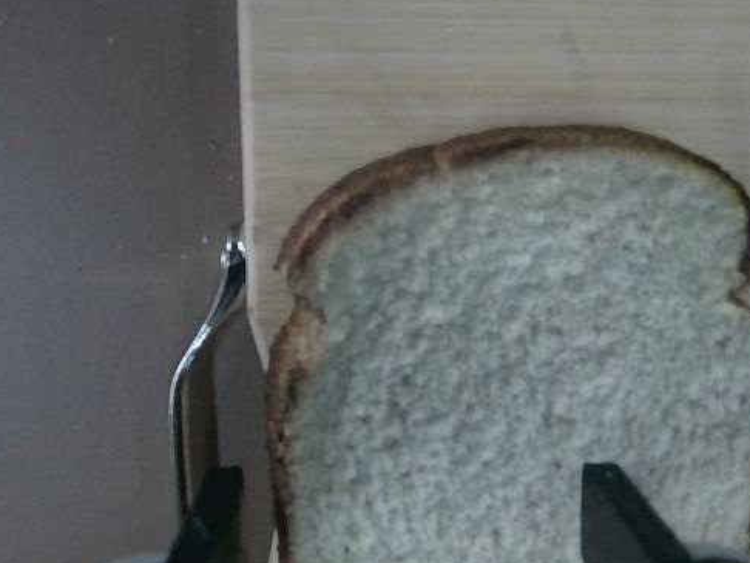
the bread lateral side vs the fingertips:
right
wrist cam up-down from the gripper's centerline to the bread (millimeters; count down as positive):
-45
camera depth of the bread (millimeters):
140
